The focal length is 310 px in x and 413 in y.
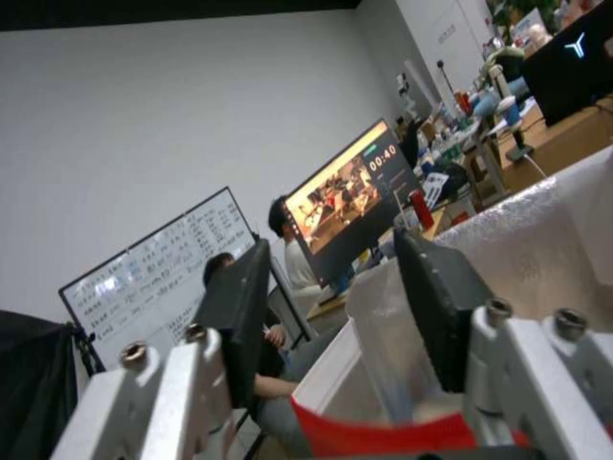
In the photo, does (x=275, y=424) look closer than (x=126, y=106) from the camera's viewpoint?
Yes

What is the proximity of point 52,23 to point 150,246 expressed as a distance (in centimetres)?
146.8

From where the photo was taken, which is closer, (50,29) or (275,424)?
(275,424)

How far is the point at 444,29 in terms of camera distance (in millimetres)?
4477

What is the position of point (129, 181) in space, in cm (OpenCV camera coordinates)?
(-134.6, -28.8, 237.3)

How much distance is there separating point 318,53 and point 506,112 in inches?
134.73

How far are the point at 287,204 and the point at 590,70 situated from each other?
3.781 feet

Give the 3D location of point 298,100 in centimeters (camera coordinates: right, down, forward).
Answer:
(-8.5, -122.9, 389.0)

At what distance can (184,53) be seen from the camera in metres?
3.032

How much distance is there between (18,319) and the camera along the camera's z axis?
91.1 cm

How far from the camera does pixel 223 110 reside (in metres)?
3.133

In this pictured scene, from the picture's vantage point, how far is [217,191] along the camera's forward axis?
282.7 centimetres

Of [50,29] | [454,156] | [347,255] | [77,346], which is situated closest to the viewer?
[77,346]

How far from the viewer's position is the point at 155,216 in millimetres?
2419

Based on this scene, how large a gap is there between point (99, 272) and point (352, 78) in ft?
13.309

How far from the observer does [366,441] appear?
0.182 metres

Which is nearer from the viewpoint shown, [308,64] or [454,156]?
[454,156]

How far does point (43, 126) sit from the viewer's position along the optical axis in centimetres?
212.8

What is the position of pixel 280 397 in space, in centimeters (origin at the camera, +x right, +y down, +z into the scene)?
(-12.9, 64.9, 163.1)

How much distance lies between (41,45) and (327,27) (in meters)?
3.702

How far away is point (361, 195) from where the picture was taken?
146.2cm

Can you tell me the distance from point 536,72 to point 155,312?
234.1 centimetres

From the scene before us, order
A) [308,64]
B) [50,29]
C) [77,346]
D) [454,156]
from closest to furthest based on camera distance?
1. [77,346]
2. [454,156]
3. [50,29]
4. [308,64]
